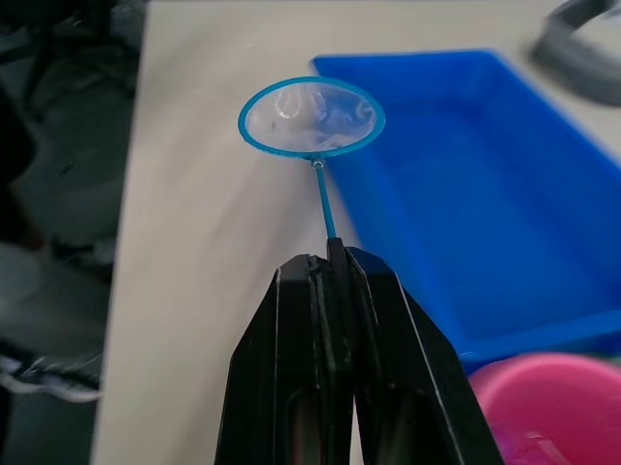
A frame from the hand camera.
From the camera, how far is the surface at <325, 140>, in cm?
About 20cm.

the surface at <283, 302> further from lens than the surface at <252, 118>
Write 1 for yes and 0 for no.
0

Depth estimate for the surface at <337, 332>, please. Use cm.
About 7cm.

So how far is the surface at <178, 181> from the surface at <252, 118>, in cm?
About 16cm.

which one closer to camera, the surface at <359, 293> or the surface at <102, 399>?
The surface at <359, 293>.

